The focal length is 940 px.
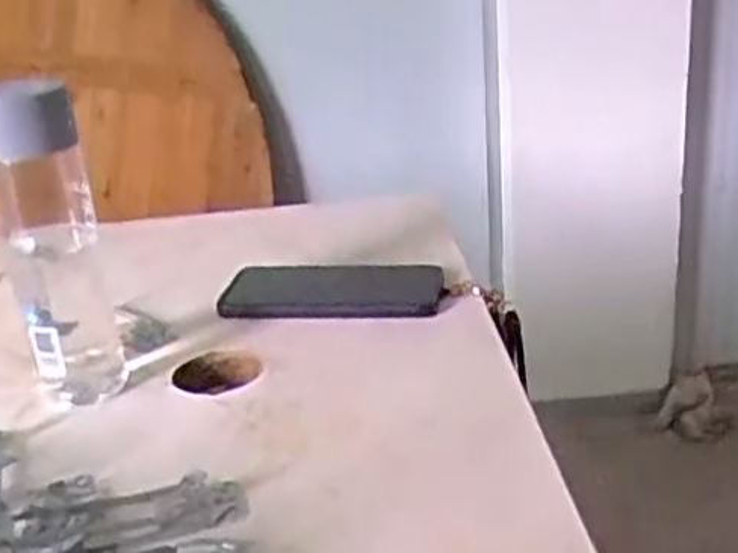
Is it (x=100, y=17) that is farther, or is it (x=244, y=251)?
(x=100, y=17)

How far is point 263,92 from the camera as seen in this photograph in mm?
1548

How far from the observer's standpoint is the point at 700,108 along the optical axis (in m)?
1.211

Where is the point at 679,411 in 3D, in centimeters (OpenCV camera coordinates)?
(53.9, 23.5, 160.9)

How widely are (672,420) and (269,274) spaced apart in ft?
3.607

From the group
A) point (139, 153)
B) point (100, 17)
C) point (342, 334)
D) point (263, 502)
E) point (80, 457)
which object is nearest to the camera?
point (263, 502)

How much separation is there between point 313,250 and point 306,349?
0.847 ft

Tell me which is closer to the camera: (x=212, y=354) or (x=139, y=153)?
(x=212, y=354)

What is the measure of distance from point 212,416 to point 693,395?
4.096 feet

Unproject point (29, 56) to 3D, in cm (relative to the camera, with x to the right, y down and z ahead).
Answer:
(-46.9, -30.4, 132.2)

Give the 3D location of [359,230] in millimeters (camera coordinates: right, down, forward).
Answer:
(-9, -40, 824)

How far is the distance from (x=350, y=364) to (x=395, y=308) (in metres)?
0.075

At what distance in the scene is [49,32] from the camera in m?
1.280

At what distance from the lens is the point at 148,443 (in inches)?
21.36

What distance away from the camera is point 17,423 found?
0.595 metres

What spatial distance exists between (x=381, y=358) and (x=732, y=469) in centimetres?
121.3

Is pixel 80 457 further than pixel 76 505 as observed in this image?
Yes

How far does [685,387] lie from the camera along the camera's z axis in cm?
160.4

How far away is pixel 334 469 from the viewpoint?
0.505 metres

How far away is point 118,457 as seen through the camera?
54.0 centimetres

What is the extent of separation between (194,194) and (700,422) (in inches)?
37.05

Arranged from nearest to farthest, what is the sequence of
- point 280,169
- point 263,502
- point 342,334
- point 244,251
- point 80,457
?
point 263,502 → point 80,457 → point 342,334 → point 244,251 → point 280,169

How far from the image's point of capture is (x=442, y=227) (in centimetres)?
75.8
